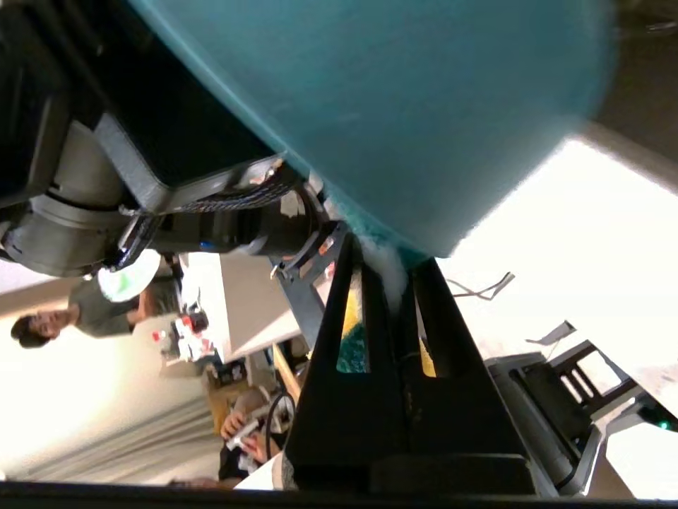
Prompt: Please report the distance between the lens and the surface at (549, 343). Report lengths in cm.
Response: approximately 102.8 centimeters

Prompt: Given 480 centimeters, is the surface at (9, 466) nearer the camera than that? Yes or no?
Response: yes

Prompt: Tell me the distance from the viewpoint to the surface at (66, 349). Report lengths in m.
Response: approximately 3.303 meters

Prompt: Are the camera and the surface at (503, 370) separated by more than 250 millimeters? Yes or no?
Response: yes

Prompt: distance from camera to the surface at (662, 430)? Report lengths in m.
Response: approximately 0.899 meters

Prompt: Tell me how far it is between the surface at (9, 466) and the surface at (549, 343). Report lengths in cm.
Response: approximately 417.2 centimeters

